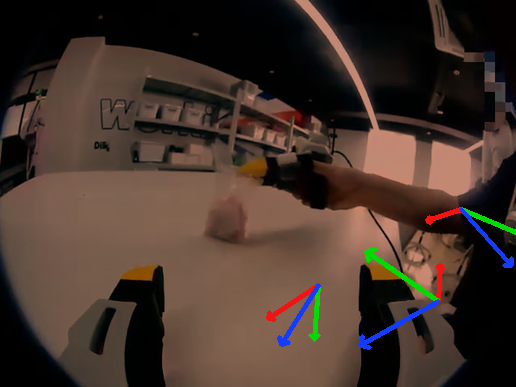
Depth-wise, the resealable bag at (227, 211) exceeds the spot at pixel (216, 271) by 0.08 m.
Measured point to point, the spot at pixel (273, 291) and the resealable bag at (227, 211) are 0.15 m apart.
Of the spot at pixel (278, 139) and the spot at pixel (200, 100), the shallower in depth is the spot at pixel (200, 100).
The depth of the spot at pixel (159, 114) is 1.89 m.
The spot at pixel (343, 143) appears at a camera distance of 5.05 m.
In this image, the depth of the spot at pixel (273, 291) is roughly 0.16 m.
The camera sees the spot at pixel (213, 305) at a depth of 0.13 m.
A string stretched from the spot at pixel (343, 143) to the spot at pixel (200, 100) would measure 4.56 m.
